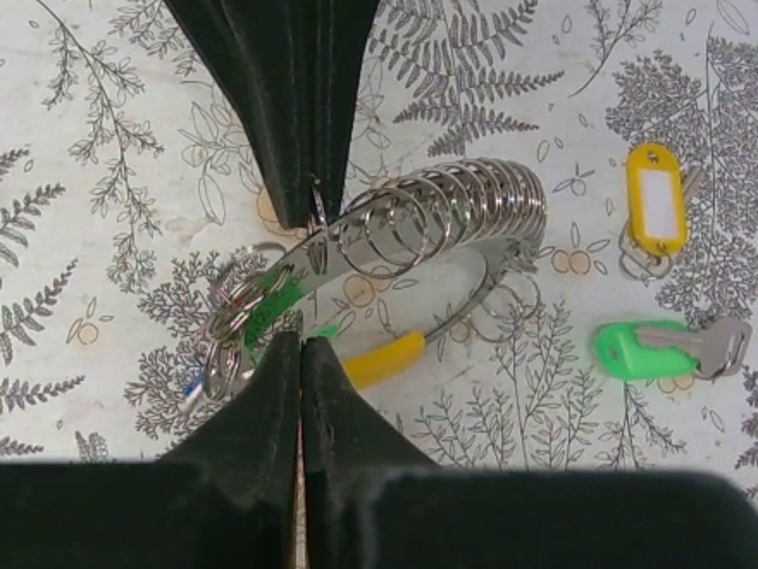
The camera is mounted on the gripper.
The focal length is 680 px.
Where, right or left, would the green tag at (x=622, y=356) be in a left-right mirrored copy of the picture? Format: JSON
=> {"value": "left"}
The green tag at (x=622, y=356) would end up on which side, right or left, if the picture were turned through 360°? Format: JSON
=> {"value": "right"}
